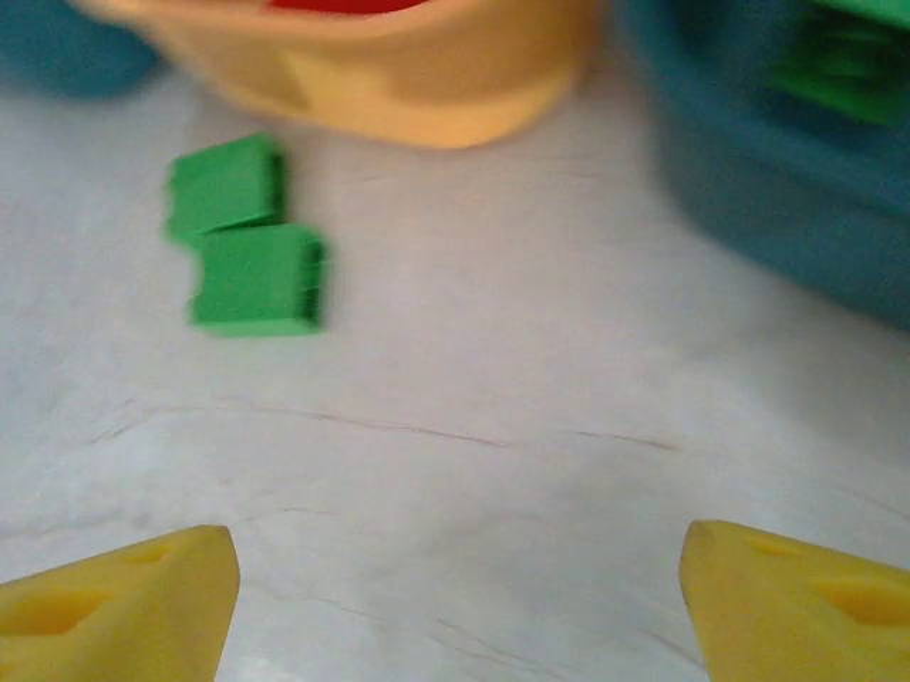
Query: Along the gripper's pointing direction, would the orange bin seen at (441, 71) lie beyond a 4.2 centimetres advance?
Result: yes
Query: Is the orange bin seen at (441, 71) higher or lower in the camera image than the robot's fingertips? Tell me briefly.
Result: In the camera image, the orange bin seen at (441, 71) appears higher than the robot's fingertips.
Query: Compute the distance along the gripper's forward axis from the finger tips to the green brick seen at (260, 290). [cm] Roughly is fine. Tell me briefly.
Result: 9 centimetres along the approach axis.
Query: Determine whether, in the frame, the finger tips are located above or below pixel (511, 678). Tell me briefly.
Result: The finger tips appear above pixel (511, 678) in the frame.
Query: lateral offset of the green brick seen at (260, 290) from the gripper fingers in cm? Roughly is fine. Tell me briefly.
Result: Looks like 6 centimetres left.
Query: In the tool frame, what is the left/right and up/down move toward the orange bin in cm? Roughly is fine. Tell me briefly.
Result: Approximately 0 centimetres left and 7 centimetres up.
